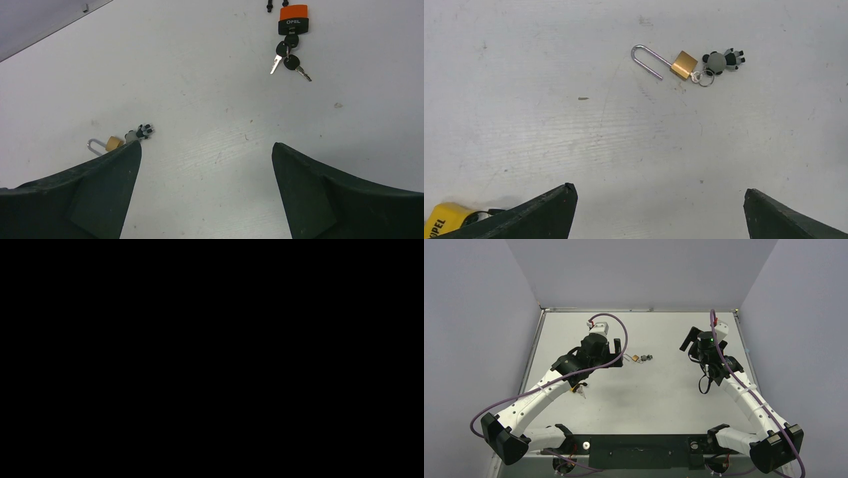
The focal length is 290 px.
Is the padlock near (684, 65) rightward of where the gripper currently is?
Yes

From the wrist camera view, how far is the yellow OPEL lock near (443, 219) from the fingertips, in millimetres?
277

Teleop check — nudging the hand 400 mm forward, would it still be short of the padlock near (684, 65)?
No

